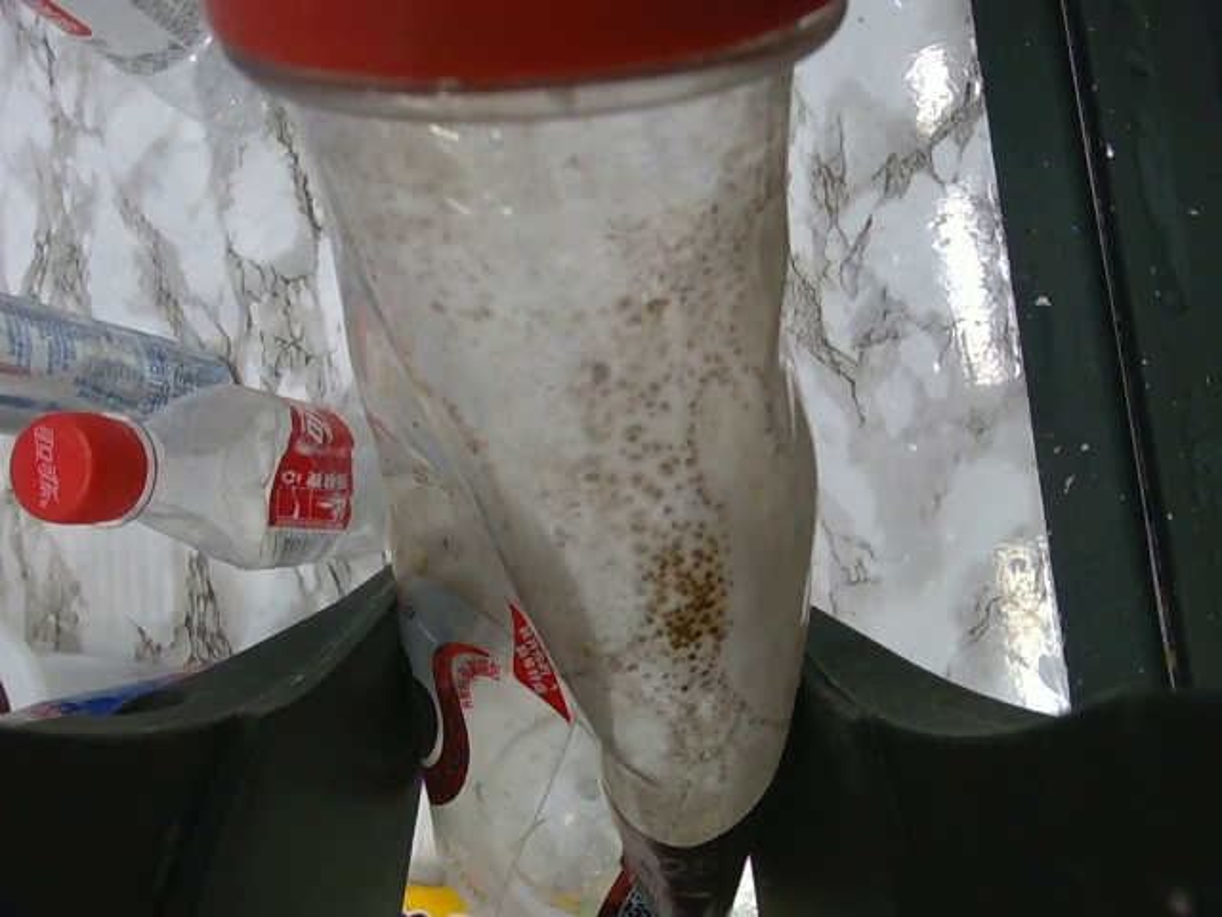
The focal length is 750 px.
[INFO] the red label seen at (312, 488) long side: 4.3 cm
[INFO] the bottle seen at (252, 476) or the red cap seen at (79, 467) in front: the red cap
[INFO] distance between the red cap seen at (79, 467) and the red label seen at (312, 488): 7.5 cm
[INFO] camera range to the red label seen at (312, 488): 25.7 cm
